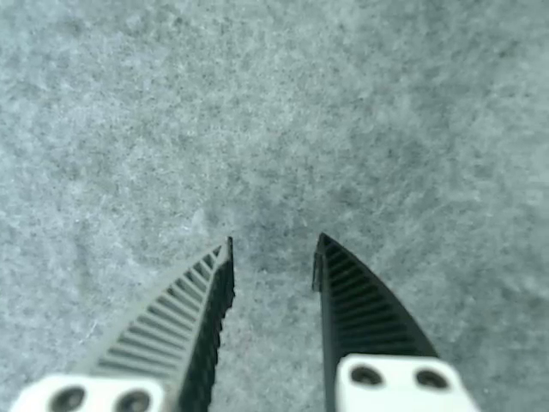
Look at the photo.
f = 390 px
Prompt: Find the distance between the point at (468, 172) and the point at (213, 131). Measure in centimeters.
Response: 8.5 centimeters.

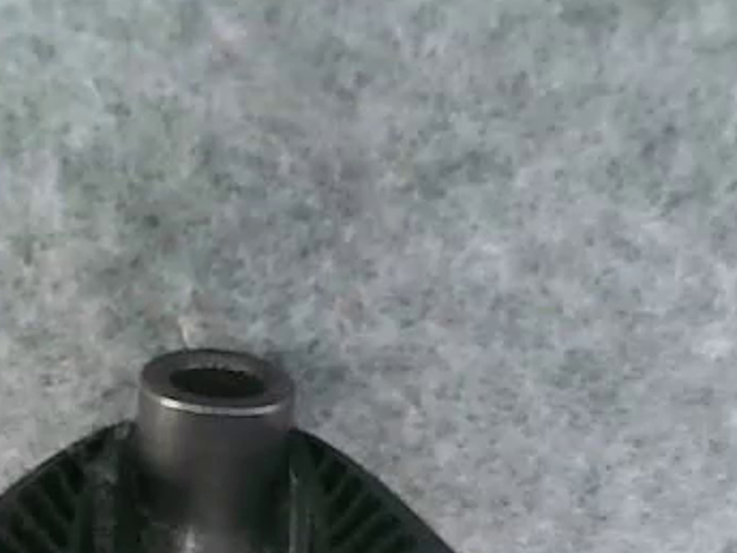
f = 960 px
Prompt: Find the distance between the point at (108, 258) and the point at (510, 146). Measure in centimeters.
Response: 4.9 centimeters.

